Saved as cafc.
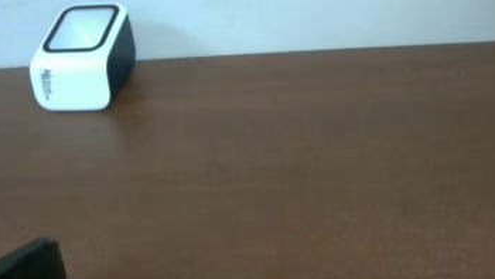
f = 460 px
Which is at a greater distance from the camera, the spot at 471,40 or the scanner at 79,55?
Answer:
the spot at 471,40
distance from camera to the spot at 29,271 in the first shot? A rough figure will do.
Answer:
89 mm
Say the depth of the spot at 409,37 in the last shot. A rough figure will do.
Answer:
603 mm
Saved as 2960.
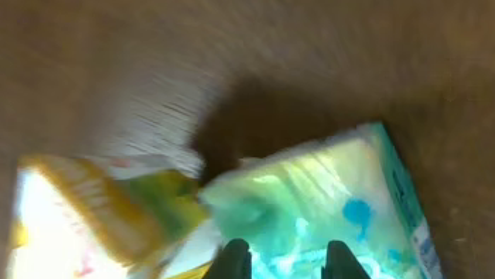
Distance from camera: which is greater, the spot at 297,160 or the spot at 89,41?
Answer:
the spot at 89,41
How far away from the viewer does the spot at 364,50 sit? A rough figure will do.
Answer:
128 mm
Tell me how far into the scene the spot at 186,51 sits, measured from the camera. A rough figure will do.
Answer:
163 mm
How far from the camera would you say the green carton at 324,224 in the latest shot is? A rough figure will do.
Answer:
116 mm
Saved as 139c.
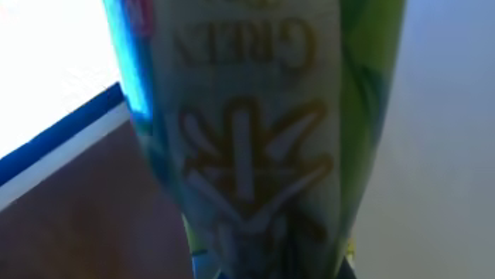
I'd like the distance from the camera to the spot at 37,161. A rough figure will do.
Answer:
143 mm
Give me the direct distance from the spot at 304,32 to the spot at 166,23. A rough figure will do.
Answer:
20 mm
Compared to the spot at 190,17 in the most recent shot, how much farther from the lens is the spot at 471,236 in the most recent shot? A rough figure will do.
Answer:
168 mm
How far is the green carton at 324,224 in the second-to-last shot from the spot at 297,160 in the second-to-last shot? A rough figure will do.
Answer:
17 mm
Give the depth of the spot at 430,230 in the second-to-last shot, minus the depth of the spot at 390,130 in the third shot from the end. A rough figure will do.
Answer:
-312 mm
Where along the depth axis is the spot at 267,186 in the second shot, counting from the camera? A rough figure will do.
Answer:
123 mm
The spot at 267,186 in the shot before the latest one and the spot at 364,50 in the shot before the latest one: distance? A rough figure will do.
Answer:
47 mm
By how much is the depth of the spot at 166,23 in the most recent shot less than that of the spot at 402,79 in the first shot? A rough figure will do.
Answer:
460 mm
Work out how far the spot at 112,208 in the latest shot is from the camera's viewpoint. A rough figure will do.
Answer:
253 mm
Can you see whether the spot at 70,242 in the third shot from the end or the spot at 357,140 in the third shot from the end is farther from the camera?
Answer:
the spot at 357,140 in the third shot from the end
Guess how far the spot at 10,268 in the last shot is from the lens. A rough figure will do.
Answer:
213 mm
